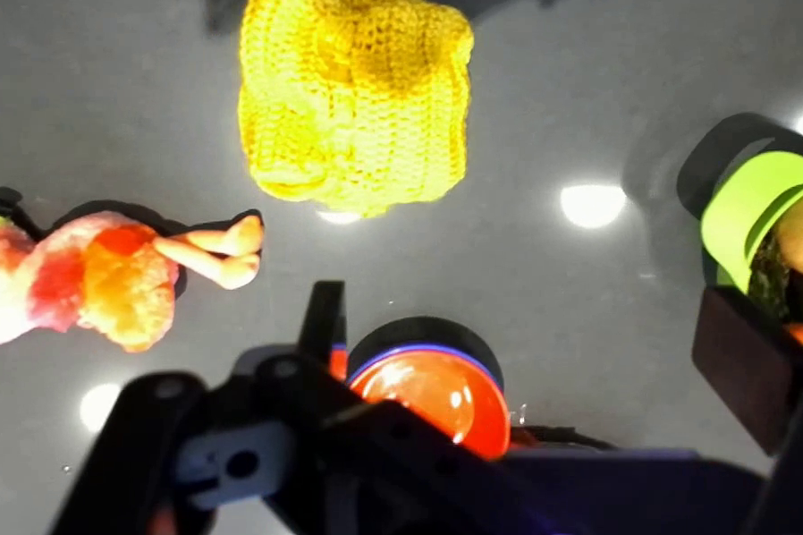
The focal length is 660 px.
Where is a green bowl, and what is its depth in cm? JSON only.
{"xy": [724, 232], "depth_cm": 44.4}
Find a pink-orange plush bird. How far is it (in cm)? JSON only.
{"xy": [54, 275], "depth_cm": 44.2}
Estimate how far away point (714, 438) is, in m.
0.59
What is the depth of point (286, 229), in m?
0.51
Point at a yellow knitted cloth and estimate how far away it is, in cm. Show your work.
Position in the image: (359, 87)
Edge pixels: (239, 69), (470, 82)
Apparent size = √((470 − 239)² + (82 − 69)²) = 231 px
Real size ≈ 15.9 cm
Depth = focal length × real size ÷ apparent size = 660 × 15.9 ÷ 231 = 45.4 cm
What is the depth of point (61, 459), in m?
0.57
